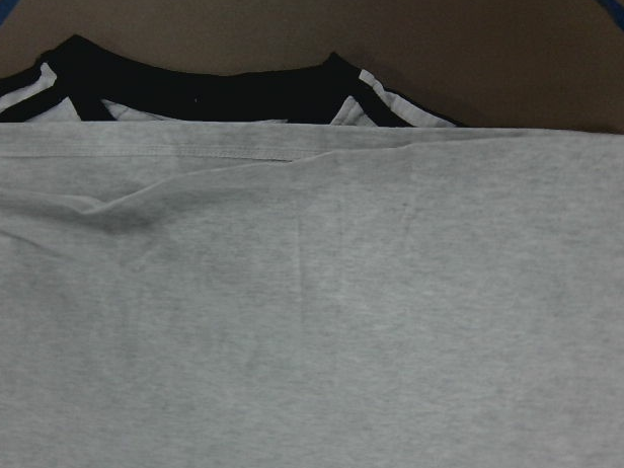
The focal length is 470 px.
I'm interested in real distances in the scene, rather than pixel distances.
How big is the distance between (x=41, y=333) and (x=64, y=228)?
66mm

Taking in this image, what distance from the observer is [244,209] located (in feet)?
0.94

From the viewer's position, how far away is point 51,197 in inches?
11.61

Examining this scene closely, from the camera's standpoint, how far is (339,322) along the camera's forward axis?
27.2cm

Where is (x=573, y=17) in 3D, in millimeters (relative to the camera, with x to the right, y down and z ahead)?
(156, -129, 275)

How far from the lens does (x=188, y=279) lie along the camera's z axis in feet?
0.93

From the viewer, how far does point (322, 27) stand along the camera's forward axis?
0.29 metres

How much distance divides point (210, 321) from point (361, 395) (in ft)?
0.32

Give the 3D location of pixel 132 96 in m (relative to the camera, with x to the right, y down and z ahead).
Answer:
(-0.113, -0.086, 0.294)

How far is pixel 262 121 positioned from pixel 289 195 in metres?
0.05

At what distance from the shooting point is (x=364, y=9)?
28.3cm

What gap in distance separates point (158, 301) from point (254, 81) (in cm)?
14.6

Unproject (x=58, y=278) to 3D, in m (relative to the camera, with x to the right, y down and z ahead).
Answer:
(-0.158, 0.027, 0.293)

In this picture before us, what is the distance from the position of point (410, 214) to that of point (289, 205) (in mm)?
74

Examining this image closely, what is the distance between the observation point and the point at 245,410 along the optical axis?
0.27 m

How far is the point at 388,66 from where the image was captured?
28.5 cm

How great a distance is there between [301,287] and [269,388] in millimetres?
61

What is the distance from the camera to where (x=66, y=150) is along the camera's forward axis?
298 mm
